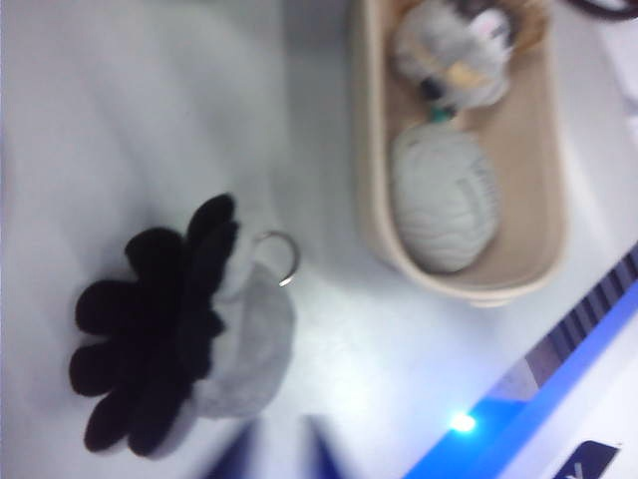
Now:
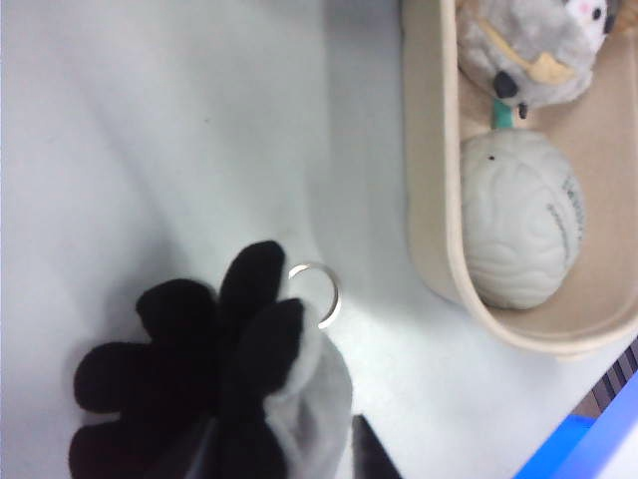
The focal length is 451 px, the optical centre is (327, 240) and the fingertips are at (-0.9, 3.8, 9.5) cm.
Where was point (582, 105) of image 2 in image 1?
[504, 107]
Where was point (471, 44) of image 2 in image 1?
[401, 57]
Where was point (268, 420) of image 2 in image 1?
[213, 309]
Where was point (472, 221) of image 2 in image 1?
[399, 194]
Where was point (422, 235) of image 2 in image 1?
[363, 208]
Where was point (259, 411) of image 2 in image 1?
[206, 304]
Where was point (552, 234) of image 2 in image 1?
[462, 202]
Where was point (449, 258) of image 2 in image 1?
[375, 218]
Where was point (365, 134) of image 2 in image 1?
[319, 132]
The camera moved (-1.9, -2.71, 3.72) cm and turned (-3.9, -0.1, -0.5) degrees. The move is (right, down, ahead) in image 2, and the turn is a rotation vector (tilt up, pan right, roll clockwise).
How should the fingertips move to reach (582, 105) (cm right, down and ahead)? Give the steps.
Same point in image 1: (504, 107)
Lens distortion: small
Corrected for the turn = (504, 107) rotated by (3.9, 0.1, 0.5) degrees = (510, 74)
Disparity in x = 510 - 582 = -72 px
Pixels from centre = 510 - 327 = 183 px
Depth = (focal length * move right - pixels from centre * move ahead) / disparity = (451 * (-1.9) - 183 * 3.72) / (-72) = (-856.9 - 680.76) / (-72) = -1537.66 / (-72) = 21.4 cm
Right of the camera = (x - centre x) * depth / focal length = (582 - 327) * 21.4 / 451 = 12.1 cm
Down from the camera = (y - centre y) * depth / focal length = (105 - 240) * 21.4 / 451 = -6.4 cm
From the fingertips = (right, down, depth) - fingertips = (12.1, -6.4, 21.4) - (-0.9, 3.8, 9.5) = (13.0, -10.2, 11.9) cm
Between the fingers? no
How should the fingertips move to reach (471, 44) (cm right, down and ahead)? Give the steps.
Same point in image 1: (401, 57)
Lens distortion: small
Corrected for the turn = (401, 57) rotated by (3.9, 0.1, 0.5) degrees = (406, 21)
Disparity in x = 406 - 471 = -65 px
Pixels from centre = 406 - 327 = 79 px
Depth = (focal length * move right - pixels from centre * move ahead) / disparity = (451 * (-1.9) - 79 * 3.72) / (-65) = (-856.9 - 293.88) / (-65) = -1150.78 / (-65) = 17.7 cm
Right of the camera = (x - centre x) * depth / focal length = (471 - 327) * 17.7 / 451 = 5.7 cm
Down from the camera = (y - centre y) * depth / focal length = (44 - 240) * 17.7 / 451 = -7.7 cm
From the fingertips = (right, down, depth) - fingertips = (5.7, -7.7, 17.7) - (-0.9, 3.8, 9.5) = (6.6, -11.5, 8.2) cm
Between the fingers? no
